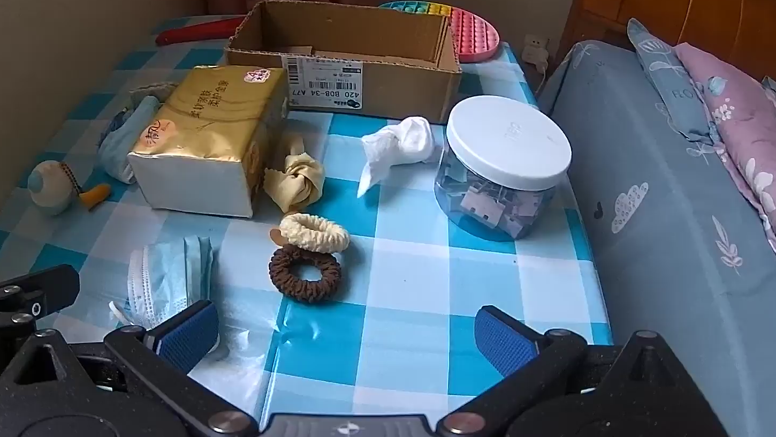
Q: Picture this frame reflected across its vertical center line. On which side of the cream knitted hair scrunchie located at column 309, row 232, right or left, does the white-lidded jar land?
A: left
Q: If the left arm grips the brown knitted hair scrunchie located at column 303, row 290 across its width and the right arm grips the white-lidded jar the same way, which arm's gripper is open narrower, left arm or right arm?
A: left arm
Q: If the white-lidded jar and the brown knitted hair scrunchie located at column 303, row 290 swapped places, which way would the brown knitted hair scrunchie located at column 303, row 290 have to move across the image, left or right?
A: right
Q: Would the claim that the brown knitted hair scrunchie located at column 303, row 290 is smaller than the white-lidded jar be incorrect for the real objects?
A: no
